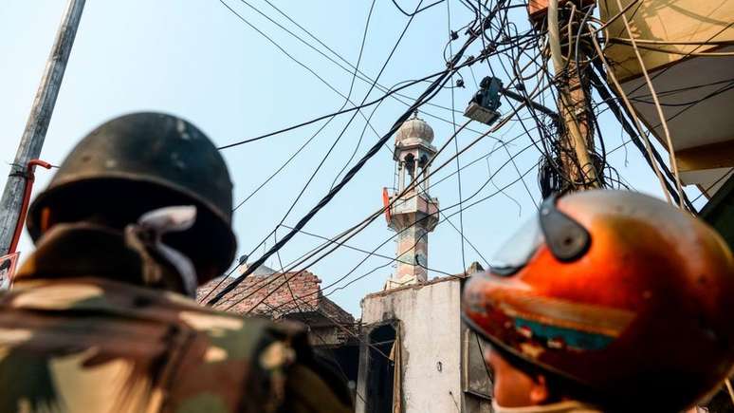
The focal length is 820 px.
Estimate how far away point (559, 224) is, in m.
0.998
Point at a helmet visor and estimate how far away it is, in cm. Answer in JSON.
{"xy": [518, 248], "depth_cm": 103.1}
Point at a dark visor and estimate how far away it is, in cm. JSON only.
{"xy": [539, 234], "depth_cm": 101.2}
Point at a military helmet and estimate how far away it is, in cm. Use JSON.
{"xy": [147, 181], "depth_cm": 94.0}
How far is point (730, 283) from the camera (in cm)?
95.3
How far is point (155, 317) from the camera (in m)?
0.791
